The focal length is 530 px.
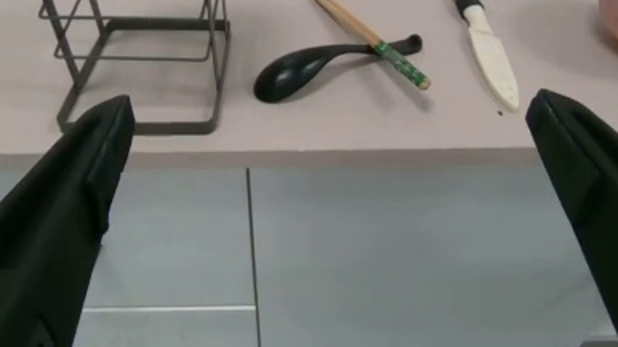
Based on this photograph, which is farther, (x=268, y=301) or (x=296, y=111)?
(x=268, y=301)

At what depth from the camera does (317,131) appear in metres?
0.390

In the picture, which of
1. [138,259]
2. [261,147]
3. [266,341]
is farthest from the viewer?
[266,341]

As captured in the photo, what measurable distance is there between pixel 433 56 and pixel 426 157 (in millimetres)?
128

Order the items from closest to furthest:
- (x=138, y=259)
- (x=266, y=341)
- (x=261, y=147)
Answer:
(x=261, y=147) → (x=138, y=259) → (x=266, y=341)

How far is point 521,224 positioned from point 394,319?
7.37 inches

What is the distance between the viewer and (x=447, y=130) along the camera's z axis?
1.299 ft

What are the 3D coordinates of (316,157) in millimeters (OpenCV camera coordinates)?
(5, -12, 378)

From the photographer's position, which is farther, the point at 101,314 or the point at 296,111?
the point at 101,314

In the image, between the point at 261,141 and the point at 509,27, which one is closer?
the point at 261,141

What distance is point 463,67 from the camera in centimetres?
45.7

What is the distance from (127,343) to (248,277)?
19.3cm

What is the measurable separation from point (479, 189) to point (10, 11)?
1.576 ft

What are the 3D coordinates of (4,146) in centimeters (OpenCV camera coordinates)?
(-22.1, -2.0, 37.1)

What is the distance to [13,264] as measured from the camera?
0.269 ft

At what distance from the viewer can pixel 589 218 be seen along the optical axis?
10.7 cm

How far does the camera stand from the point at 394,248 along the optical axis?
0.484 metres

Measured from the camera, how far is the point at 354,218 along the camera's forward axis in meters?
0.449

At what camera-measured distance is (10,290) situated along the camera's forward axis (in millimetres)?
73

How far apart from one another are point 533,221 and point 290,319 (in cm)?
26.8

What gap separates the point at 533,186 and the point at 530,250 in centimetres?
9.4

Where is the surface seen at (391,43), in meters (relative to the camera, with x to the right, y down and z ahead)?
(0.074, -0.117, 0.466)

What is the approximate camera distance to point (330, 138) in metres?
0.386
